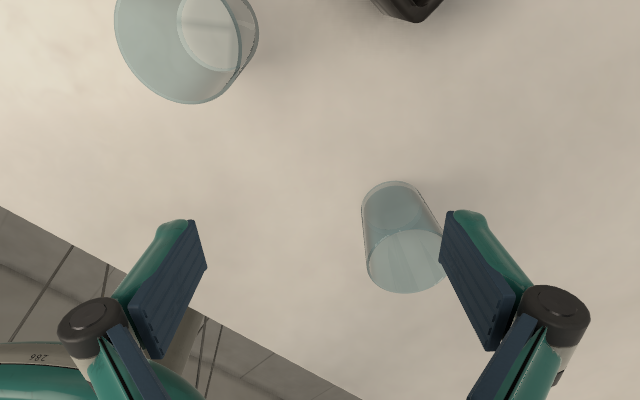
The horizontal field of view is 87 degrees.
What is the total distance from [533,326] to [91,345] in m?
0.11

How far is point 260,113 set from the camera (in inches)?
12.55

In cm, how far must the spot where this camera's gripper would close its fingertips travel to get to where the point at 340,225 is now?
25.2

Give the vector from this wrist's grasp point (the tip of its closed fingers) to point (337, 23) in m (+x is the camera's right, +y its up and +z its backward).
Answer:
(0.014, 0.163, -0.144)

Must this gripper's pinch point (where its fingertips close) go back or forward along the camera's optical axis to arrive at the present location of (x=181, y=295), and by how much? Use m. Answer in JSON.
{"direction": "back", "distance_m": 0.019}

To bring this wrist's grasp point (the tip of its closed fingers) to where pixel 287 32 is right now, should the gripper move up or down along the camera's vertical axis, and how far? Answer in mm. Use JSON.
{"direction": "up", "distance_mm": 157}

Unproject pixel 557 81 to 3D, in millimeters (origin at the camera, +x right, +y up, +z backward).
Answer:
(214, 107, -302)

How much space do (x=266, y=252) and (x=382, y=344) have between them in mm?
236

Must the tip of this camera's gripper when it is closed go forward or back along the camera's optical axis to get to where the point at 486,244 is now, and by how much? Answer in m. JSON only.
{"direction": "back", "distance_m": 0.028}

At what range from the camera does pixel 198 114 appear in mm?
320

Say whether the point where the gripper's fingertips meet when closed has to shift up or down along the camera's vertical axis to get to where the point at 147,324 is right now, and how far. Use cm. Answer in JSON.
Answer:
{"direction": "down", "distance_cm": 2.0}

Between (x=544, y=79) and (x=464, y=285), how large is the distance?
0.28 meters

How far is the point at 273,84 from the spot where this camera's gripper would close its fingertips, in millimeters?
213

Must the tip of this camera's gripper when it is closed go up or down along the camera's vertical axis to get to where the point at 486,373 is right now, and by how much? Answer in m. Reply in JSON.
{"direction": "down", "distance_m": 0.022}

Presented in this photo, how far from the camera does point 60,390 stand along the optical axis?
45.0 centimetres

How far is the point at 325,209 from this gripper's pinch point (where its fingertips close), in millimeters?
239

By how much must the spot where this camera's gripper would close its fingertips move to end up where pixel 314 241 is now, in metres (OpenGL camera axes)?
(-0.007, -0.034, -0.262)

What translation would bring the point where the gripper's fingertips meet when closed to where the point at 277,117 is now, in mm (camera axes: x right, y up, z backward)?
(-41, 95, -185)

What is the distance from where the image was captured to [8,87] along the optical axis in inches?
12.11

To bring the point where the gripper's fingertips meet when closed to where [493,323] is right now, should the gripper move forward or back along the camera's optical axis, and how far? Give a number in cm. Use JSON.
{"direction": "back", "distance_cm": 3.9}
